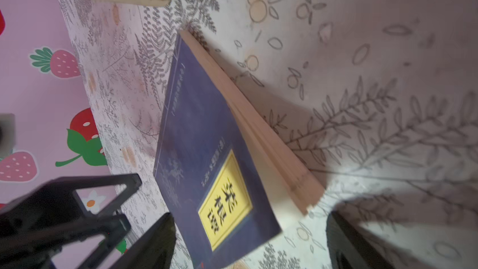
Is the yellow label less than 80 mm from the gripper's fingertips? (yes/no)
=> Yes.
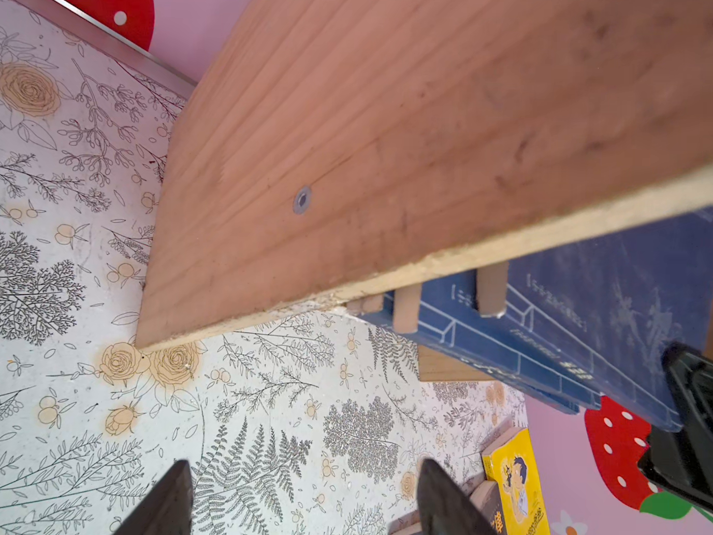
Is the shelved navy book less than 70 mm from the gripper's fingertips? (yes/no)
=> No.
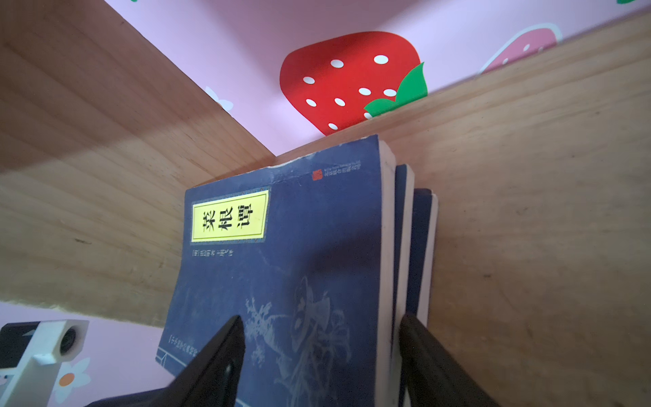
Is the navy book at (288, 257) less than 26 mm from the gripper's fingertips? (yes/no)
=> No.
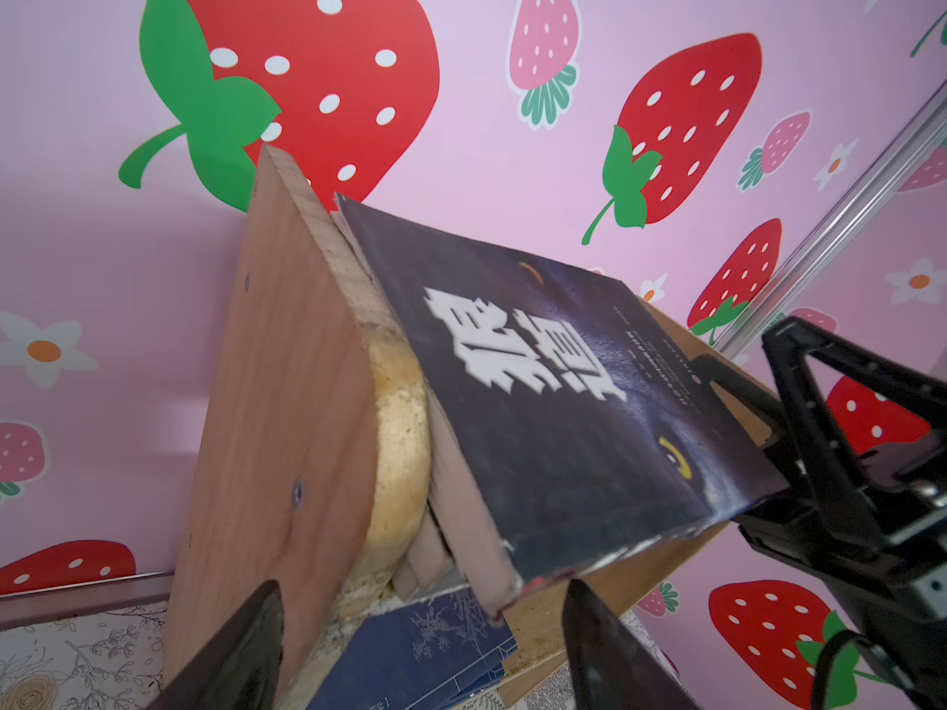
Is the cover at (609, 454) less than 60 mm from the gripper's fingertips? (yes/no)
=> No.
